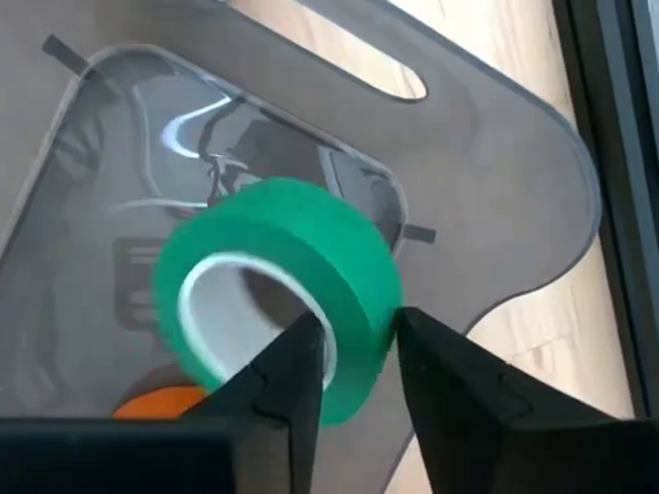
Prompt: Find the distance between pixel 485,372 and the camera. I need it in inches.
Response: 3 in

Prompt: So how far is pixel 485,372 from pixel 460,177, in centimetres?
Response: 12 cm

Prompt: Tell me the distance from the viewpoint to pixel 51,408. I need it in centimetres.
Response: 15 cm

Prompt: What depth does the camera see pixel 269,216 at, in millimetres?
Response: 97 mm

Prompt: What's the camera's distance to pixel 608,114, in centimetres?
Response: 17 cm

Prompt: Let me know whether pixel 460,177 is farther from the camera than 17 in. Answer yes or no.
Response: no

